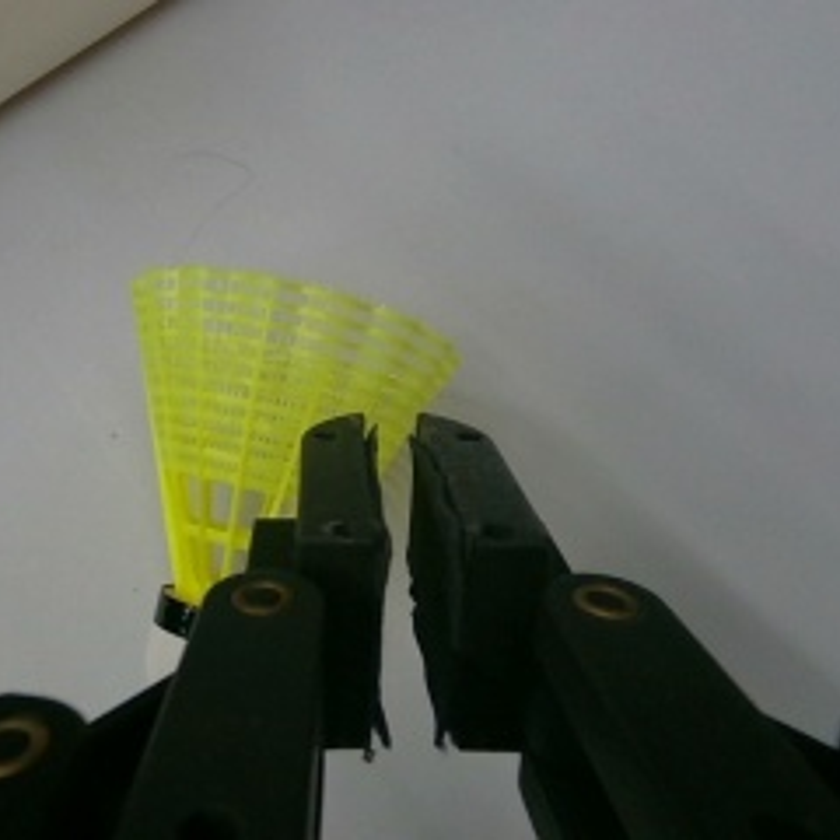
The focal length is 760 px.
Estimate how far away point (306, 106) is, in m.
0.22
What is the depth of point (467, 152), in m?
0.20
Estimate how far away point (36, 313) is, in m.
0.21
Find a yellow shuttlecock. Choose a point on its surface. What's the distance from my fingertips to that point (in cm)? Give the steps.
Where the fingertips would meet: at (374, 464), depth: about 11.2 cm
Yellow shuttlecock: at (274, 355), depth: about 11.4 cm
Forward = object depth - fingertip depth = 11.4 - 11.2 = 0.2 cm
Right of the fingertips: about -1.5 cm
Down from the fingertips: about -1.6 cm
Distance = sqrt(forward^2 + right^2 + down^2) = sqrt(0.2^2 + (-1.5)^2 + (-1.6)^2) = 2.2 cm
